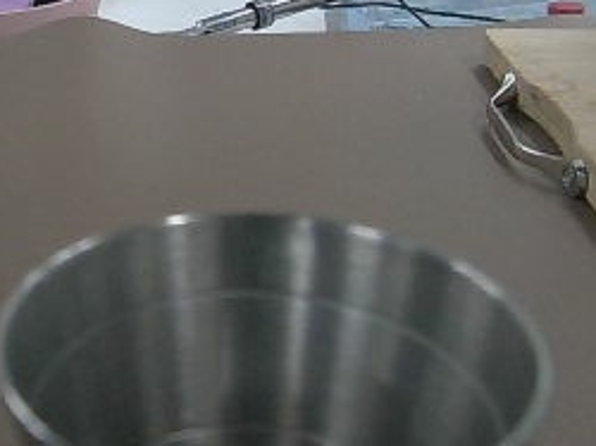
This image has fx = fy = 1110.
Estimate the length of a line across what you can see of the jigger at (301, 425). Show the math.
Actual size ≈ 8.0 cm
Opposite edges: (17, 425), (537, 425)
Size in the image = 537 - 17 = 520 px
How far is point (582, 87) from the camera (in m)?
0.489
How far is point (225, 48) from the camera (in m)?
0.619
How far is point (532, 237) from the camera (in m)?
0.391
